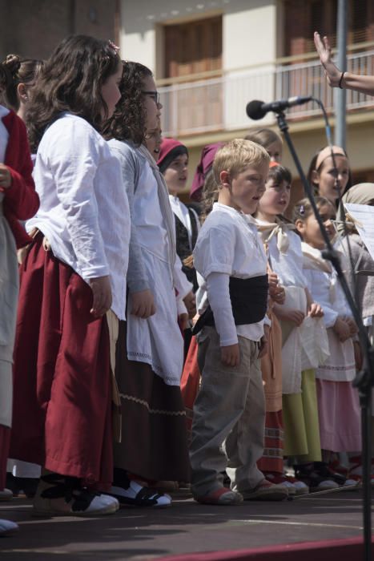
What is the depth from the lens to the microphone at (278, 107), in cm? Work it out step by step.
Edge pixels: (247, 117), (311, 97)
Physical size parallel to the image plane: about 23.5 cm
Apparent size = sqrt((311 - 247)^2 + (117 - 97)^2) = 67 px
Focal length: about 2140 px
Distance = focal length * physical size / apparent size = 2140 * 23.5 / 67 = 750.6 cm
